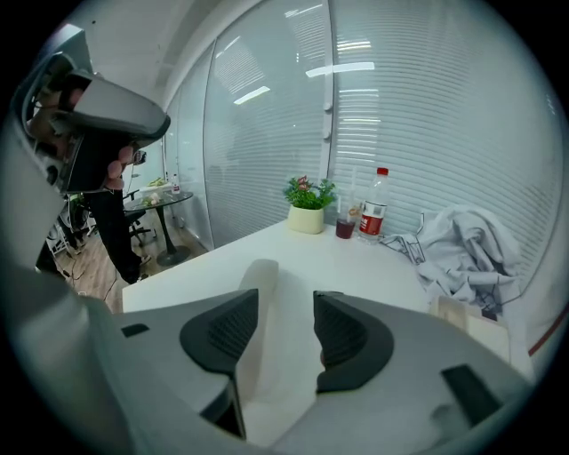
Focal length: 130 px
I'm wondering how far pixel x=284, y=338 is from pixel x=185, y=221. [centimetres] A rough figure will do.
263 centimeters
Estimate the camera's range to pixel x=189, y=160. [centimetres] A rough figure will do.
123 centimeters
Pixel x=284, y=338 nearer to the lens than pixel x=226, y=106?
yes
